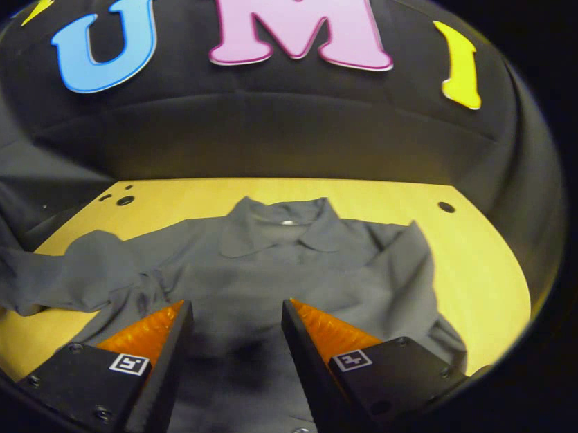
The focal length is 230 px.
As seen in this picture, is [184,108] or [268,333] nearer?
[268,333]

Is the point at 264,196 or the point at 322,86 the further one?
the point at 264,196

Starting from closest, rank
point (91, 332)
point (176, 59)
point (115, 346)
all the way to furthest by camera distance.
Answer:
1. point (115, 346)
2. point (91, 332)
3. point (176, 59)

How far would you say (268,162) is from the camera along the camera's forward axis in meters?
0.531

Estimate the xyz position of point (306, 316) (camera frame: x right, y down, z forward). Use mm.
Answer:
(14, 68, 123)

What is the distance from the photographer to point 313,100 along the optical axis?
40.2cm

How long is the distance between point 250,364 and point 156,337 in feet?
0.487

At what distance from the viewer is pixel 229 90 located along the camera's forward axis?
0.369 meters

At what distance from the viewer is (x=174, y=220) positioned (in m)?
0.410

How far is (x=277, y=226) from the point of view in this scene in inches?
15.22

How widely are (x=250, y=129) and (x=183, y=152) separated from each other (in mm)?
185

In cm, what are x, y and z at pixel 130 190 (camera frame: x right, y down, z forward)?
(-44.7, -8.5, 51.1)

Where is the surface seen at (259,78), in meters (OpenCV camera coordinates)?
(-0.038, -0.305, 0.354)

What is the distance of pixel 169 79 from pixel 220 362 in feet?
1.797

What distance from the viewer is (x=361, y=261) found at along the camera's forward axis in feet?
1.057

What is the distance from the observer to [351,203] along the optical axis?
0.486m

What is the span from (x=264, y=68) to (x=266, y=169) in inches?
11.05

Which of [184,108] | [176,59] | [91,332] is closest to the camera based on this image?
[91,332]

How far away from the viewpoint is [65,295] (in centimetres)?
19.3

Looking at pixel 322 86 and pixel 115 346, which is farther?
pixel 322 86

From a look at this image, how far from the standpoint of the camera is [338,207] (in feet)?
1.539

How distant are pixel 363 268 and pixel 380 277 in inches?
1.26

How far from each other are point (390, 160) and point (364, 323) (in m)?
0.463
